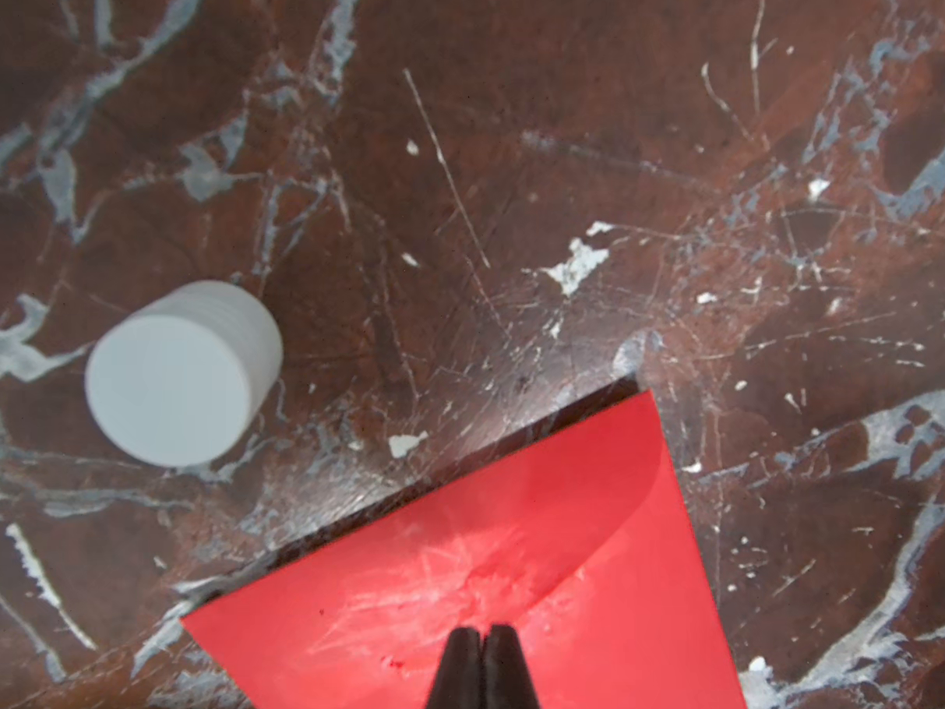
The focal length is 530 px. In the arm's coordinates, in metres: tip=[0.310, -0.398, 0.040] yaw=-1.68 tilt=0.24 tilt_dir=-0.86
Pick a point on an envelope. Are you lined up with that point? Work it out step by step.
Envelope: pixel (551, 545)
Spot straight below the gripper: (464, 557)
Error right in the picture ≈ 0.020 m
Error up in the picture ≈ 0.000 m
Picture right, in the arm's axes = (cos(yaw), sin(yaw)) = (cos(-1.68), sin(-1.68)) = (-0.109, -0.994)
Picture up, in the arm's axes = (-sin(yaw), cos(yaw)) = (0.994, -0.109)
Move = error right × picture right + error up × picture up = 0.020 × (-0.109, -0.994) + 0.000 × (0.994, -0.109) = (-0.002, -0.020) m
New position = tip + move = (0.310, -0.398) + (-0.002, -0.020) = (0.308, -0.418) m
Length of the move = √((-0.002)² + (-0.020)²) = 0.02010 m
Lined up (within 0.02 m)? 0.02010 ≥ 0.02, so no
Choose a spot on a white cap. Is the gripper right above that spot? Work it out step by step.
White cap: pixel (182, 370)
Spot straight below the gripper: (464, 557)
Error right in the picture ≈ -0.045 m
Error up in the picture ≈ 0.051 m
Picture right, in the arm's axes = (cos(yaw), sin(yaw)) = (cos(-1.68), sin(-1.68)) = (-0.109, -0.994)
Picture up, in the arm's axes = (-sin(yaw), cos(yaw)) = (0.994, -0.109)
Move = error right × picture right + error up × picture up = -0.045 × (-0.109, -0.994) + 0.051 × (0.994, -0.109) = (0.056, 0.039) m
New position = tip + move = (0.310, -0.398) + (0.056, 0.039) = (0.366, -0.359) m
Length of the move = √(0.056² + 0.039²) = 0.068 m
Lined up (within 0.02 m)? 0.068 ≥ 0.02, so no
